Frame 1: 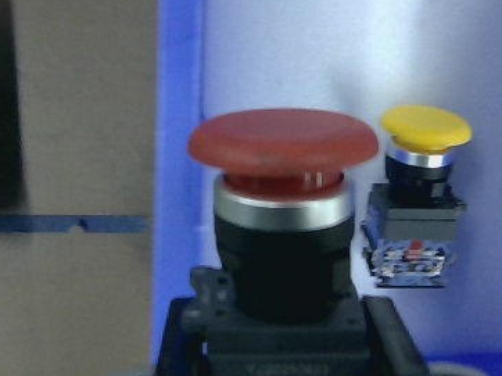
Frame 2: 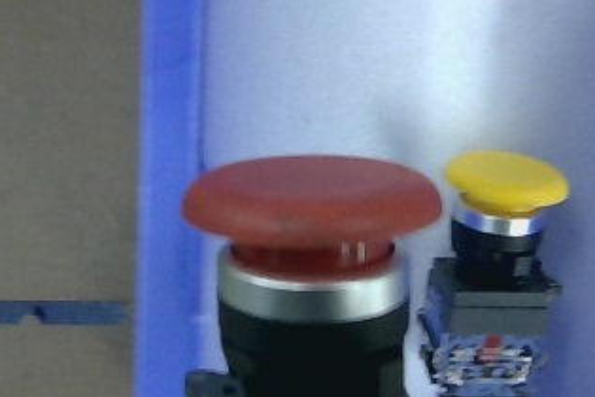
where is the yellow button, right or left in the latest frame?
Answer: right
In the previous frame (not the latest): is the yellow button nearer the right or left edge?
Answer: right
